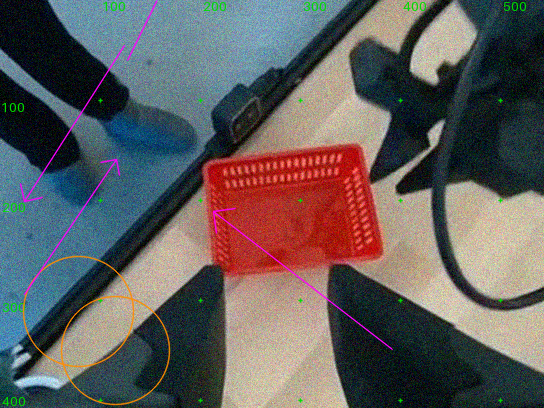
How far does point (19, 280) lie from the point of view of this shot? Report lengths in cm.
136.3
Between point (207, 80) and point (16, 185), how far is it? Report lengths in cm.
66.6
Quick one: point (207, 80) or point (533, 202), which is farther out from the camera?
point (207, 80)
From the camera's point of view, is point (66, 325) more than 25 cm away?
Yes.
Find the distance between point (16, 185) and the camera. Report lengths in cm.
145.4
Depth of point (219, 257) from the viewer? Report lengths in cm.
46.8
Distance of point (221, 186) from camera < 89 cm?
Yes.
